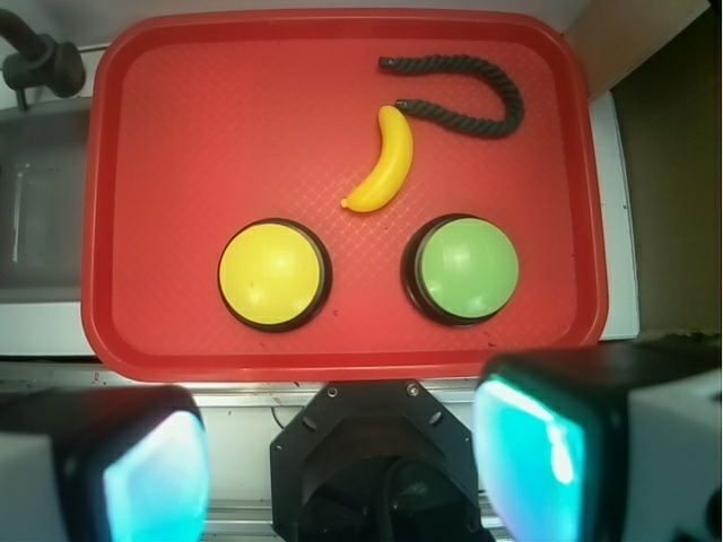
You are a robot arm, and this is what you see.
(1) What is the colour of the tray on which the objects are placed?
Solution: The tray is red.
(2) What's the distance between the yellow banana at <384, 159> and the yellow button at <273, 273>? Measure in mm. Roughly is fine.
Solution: 123 millimetres
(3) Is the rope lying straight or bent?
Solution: The rope is bent into a U-shaped curve.
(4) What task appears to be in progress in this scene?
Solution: Manipulating objects on a tray
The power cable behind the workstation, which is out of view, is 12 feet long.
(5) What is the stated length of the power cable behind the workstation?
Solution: 12 feet
